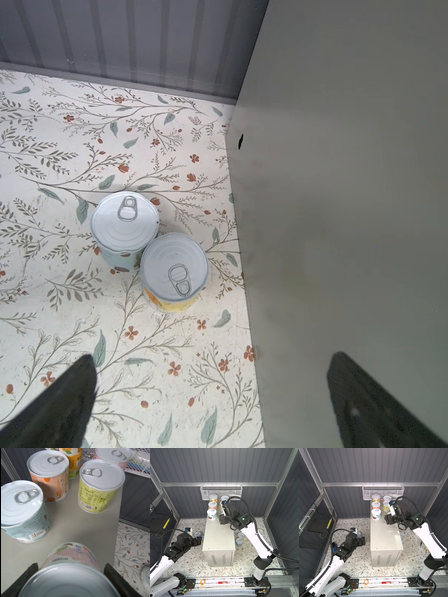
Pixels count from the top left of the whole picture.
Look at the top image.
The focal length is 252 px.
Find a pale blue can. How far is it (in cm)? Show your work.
Pixel: (124, 225)
Edge pixels: (94, 210), (148, 244)
Size in the image = √((148 − 94)² + (244 − 210)²) = 64 px
True size ≈ 7.3 cm
Depth = focal length × true size / size in the image = 252 × 7.3 / 64 = 28.7 cm
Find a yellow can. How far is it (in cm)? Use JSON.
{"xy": [174, 267], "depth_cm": 27.5}
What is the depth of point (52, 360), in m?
0.265
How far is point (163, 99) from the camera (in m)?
0.480
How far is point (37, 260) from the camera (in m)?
0.306
